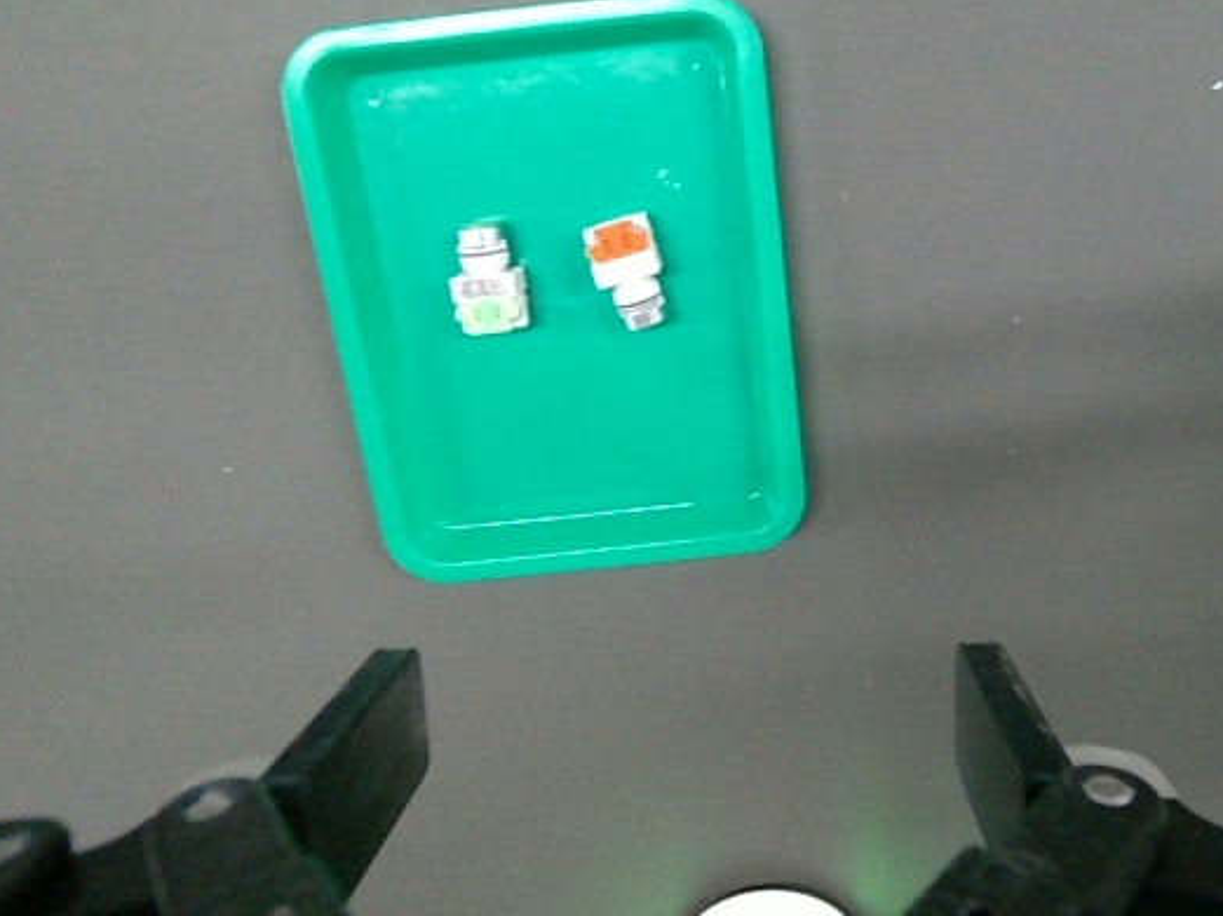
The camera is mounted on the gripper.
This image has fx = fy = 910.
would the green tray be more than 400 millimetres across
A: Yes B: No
B
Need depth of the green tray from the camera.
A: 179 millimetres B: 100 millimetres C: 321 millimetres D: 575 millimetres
D
